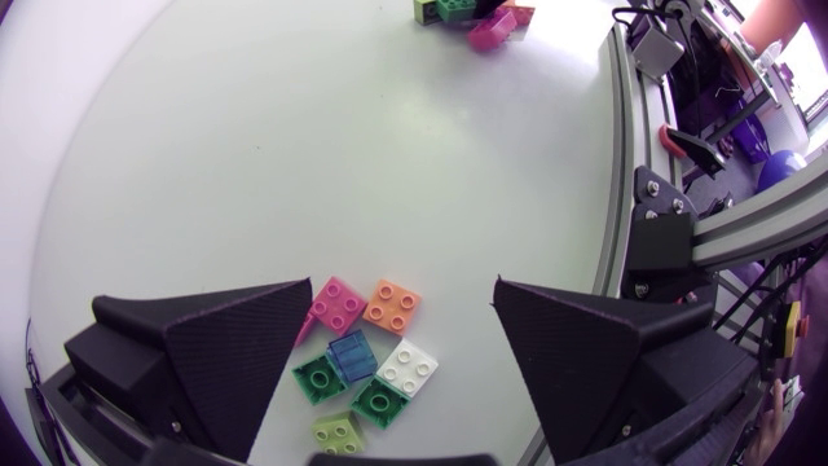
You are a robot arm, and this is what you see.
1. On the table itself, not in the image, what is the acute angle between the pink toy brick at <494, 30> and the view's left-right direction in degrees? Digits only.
52
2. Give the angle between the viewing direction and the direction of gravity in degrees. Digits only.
13
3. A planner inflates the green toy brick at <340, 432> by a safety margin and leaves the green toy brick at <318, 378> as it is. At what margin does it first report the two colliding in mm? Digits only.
14
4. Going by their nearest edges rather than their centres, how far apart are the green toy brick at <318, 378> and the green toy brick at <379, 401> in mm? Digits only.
9
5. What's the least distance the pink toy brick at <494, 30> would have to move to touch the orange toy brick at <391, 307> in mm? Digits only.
252
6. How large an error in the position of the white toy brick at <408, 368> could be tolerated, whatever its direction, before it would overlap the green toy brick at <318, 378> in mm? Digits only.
23
